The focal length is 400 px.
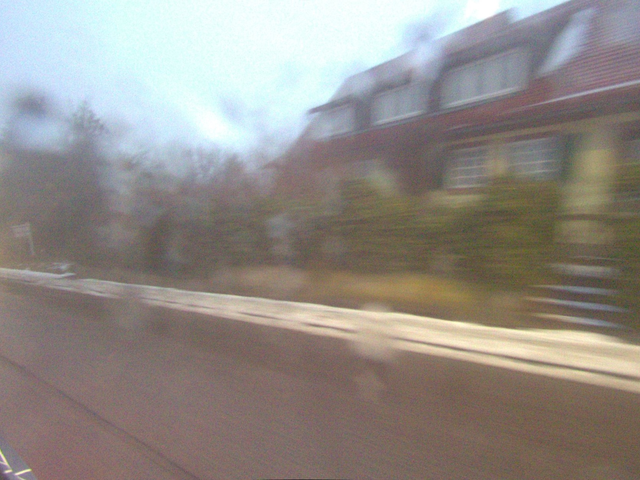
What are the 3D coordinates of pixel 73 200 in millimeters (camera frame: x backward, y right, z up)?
(-14200, -8948, 1393)

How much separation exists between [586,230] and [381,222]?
3.14m

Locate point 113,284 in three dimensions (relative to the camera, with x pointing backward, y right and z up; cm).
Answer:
(-1302, -684, -142)

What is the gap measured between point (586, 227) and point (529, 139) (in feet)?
10.7

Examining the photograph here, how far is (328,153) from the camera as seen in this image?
975cm

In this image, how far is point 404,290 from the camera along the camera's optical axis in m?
7.13

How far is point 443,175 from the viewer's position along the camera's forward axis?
10405 millimetres

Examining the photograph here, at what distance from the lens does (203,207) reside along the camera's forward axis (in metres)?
10.3

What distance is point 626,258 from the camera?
5.98m

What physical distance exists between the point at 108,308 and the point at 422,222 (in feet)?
39.5

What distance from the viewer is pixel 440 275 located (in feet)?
22.0

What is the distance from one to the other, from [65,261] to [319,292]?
53.9 feet

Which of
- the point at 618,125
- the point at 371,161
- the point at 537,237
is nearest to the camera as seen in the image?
the point at 537,237

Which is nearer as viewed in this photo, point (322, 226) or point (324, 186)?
point (322, 226)

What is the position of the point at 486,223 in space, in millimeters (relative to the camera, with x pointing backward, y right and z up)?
(-6099, 2506, 238)

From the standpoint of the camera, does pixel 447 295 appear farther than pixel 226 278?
No

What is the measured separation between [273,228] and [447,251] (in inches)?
156

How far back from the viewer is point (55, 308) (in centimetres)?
904

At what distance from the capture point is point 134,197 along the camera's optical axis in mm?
13047

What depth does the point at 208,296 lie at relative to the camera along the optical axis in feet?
31.5

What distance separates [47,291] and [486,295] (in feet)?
42.2

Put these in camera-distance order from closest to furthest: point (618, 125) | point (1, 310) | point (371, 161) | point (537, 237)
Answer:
point (537, 237)
point (618, 125)
point (1, 310)
point (371, 161)

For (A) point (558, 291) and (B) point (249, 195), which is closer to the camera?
(A) point (558, 291)
